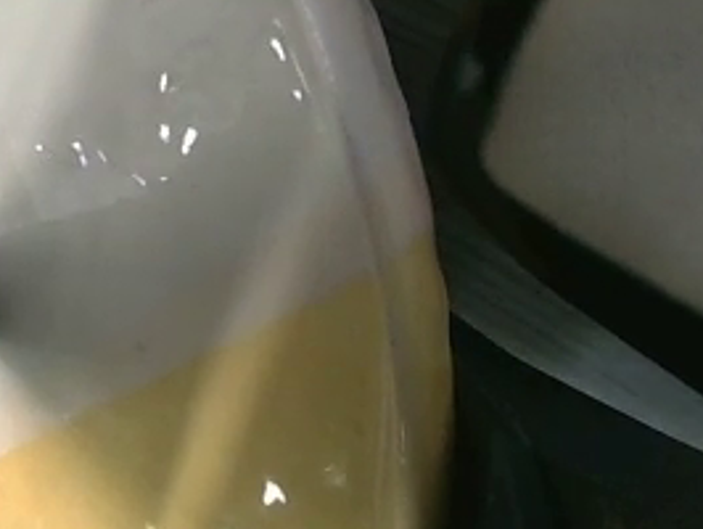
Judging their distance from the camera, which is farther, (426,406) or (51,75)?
(51,75)

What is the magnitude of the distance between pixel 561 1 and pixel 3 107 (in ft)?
0.293

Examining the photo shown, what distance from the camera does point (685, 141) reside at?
8.9cm

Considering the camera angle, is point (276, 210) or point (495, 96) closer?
point (495, 96)

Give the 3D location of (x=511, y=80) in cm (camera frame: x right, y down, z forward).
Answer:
(1.4, -1.6, 9.2)

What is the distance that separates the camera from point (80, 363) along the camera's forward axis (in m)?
0.150

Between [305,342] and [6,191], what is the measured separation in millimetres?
55

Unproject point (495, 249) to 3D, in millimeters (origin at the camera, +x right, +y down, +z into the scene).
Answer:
(20, -2, 151)

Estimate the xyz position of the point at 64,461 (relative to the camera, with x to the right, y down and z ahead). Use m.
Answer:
(-0.044, 0.031, 0.158)

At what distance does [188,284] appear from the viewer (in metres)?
0.135

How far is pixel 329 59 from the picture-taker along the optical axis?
10.1 cm

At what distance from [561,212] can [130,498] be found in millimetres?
86

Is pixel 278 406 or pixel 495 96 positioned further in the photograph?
pixel 278 406

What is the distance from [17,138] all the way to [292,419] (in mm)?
57

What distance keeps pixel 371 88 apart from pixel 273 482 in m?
0.058

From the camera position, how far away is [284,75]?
0.117 m

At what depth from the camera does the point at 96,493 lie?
157mm

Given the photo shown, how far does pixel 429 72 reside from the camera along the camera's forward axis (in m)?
0.144

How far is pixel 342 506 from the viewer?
0.130 m

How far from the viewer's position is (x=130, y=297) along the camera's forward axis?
5.56 inches
